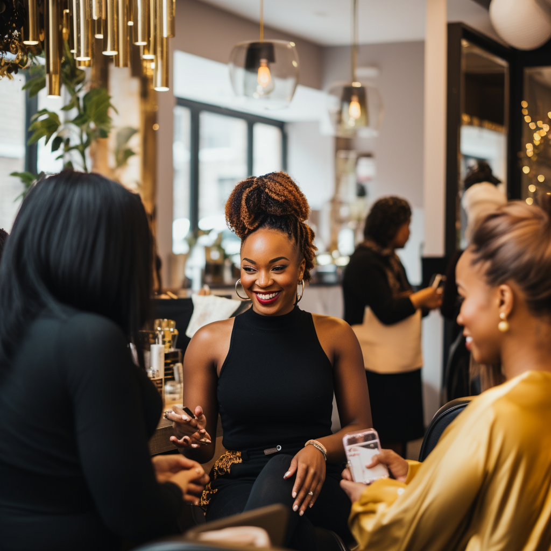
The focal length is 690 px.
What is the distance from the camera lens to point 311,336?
174 cm

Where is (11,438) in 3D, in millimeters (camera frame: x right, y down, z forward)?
(-378, 234, 983)

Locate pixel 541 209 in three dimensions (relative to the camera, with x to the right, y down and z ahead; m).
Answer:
(0.43, -0.11, 1.11)

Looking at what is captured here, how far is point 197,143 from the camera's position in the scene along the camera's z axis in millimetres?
7020

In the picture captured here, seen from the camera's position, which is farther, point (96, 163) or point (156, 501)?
point (96, 163)

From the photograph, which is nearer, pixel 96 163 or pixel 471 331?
pixel 471 331

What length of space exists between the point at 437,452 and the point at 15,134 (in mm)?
4169

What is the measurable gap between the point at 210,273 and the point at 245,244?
401 centimetres

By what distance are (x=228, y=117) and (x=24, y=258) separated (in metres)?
6.59

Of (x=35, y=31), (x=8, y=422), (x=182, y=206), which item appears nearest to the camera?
(x=8, y=422)

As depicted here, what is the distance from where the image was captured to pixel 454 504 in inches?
41.3

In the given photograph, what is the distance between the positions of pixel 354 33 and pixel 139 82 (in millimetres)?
1705

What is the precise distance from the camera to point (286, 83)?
3414 mm

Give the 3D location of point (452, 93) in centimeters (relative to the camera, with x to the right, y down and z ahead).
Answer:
(117, -121, 455)

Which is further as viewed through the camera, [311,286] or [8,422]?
[311,286]

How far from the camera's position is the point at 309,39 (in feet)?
22.1

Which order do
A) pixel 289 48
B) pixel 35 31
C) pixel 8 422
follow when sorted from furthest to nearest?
pixel 289 48
pixel 35 31
pixel 8 422

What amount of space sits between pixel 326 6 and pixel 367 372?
11.0 ft

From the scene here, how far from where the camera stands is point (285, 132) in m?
7.94

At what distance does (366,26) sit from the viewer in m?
6.12

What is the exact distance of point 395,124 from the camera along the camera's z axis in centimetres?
666

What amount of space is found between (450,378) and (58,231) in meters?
3.29

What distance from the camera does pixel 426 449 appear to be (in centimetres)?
150
